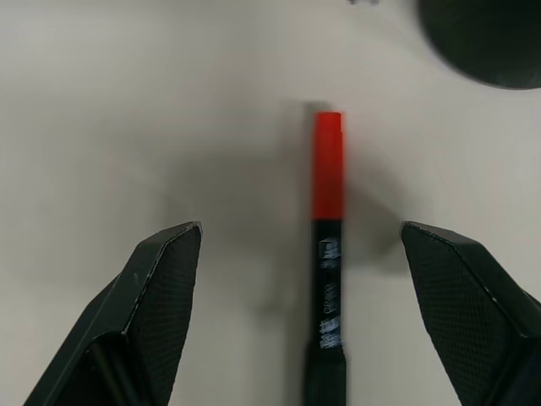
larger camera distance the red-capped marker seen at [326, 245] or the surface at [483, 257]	red-capped marker seen at [326, 245]
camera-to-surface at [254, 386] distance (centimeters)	10.1
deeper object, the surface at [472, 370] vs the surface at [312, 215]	surface at [312, 215]
